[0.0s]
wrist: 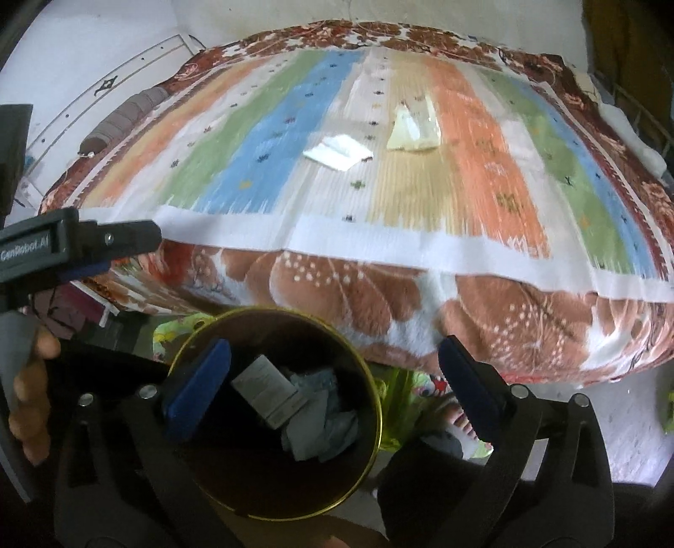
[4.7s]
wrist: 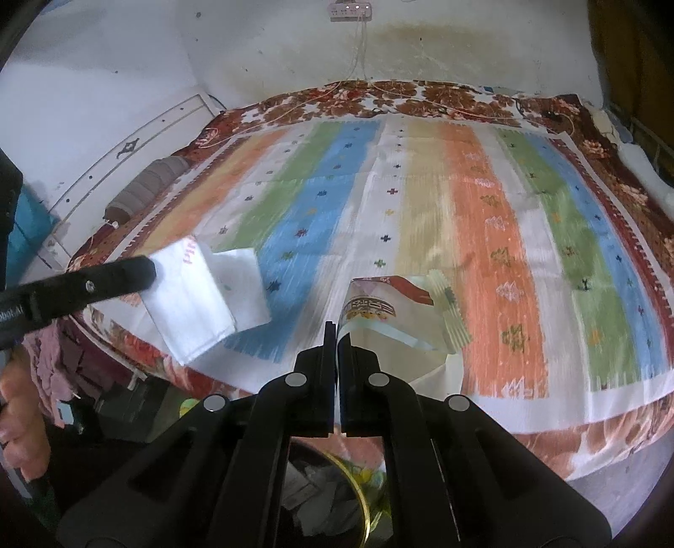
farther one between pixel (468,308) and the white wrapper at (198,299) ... pixel (468,308)
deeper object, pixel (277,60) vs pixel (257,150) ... pixel (277,60)
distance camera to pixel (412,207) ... 431 mm
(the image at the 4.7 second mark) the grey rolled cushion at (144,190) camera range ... 755 mm
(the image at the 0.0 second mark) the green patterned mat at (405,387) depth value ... 460 mm
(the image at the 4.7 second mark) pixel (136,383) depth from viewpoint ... 627 mm
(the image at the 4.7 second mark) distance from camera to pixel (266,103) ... 1112 mm
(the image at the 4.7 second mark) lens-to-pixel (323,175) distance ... 569 mm
